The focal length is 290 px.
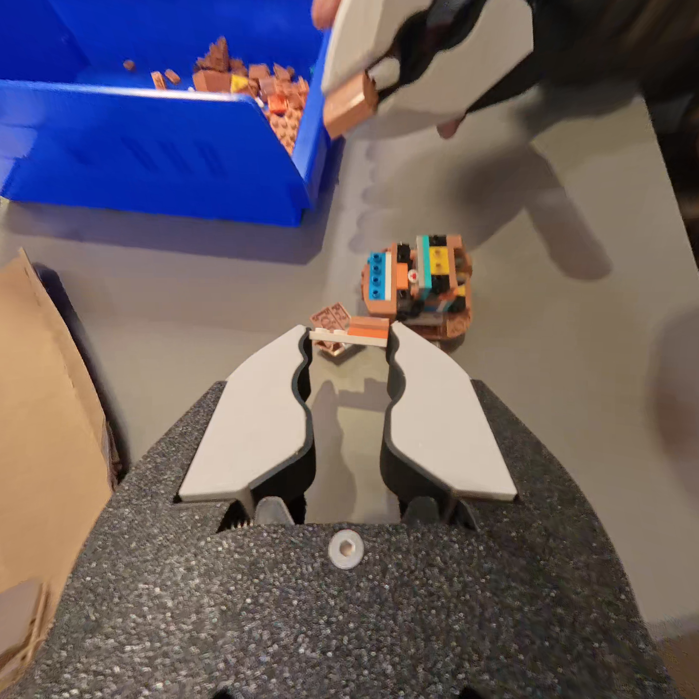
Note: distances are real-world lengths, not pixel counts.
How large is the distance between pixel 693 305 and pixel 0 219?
543 millimetres

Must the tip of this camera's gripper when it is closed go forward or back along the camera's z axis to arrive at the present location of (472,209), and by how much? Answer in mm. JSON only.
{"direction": "forward", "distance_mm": 86}

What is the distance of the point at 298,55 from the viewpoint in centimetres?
27.8

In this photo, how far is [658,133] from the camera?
0.262 m

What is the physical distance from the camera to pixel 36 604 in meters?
0.162

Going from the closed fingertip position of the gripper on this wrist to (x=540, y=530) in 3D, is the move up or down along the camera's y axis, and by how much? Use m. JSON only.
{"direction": "down", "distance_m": 0.044}

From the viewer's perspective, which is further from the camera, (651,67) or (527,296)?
(651,67)

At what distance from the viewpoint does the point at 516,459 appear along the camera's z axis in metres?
0.069

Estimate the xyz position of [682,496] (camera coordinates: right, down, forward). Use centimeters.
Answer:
(18.8, 8.3, 16.5)

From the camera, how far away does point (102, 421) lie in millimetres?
178

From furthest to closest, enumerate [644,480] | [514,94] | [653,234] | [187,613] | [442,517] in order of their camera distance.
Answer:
1. [653,234]
2. [644,480]
3. [514,94]
4. [442,517]
5. [187,613]

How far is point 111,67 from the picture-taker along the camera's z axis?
303 mm

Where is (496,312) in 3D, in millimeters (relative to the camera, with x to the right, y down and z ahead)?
(103, -26, 204)

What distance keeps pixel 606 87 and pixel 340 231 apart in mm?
273

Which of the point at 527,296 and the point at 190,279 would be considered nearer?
the point at 527,296

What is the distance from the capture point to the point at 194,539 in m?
0.054

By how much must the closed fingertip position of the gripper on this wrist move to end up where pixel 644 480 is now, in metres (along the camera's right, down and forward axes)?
(0.171, 0.085, 0.025)

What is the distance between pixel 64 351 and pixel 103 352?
2.1 cm

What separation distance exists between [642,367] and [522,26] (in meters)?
0.197

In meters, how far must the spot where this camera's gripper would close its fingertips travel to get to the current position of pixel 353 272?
0.091

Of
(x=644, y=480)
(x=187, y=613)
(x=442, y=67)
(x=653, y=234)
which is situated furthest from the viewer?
(x=653, y=234)

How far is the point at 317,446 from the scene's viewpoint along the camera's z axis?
7.31 inches

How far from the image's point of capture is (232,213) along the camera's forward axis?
8.99 inches

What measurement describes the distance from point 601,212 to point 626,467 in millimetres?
183

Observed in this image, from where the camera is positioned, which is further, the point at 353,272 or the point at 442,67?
the point at 353,272

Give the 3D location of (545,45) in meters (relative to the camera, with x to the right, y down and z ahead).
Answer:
(0.088, -0.136, 0.131)

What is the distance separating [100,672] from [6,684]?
8.64 inches
